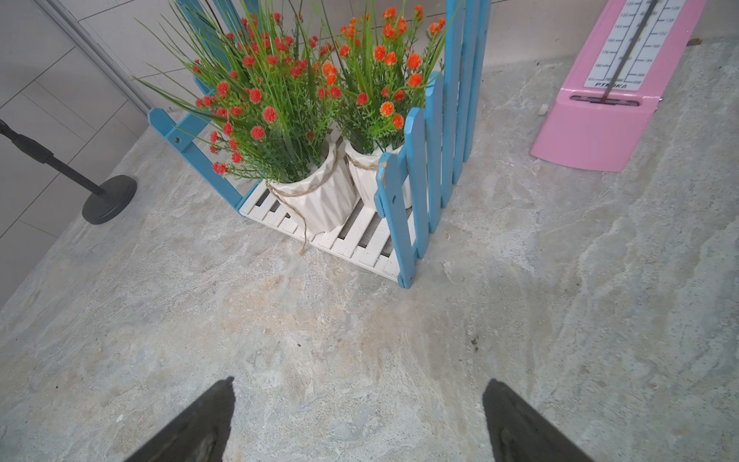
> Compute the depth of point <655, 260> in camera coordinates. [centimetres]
24.3 centimetres.
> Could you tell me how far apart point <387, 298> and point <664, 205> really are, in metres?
0.296 metres.
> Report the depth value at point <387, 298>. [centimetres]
29.5 centimetres.
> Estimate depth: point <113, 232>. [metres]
0.513 metres.
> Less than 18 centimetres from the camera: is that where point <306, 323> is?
No.
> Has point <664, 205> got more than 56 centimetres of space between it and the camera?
No.
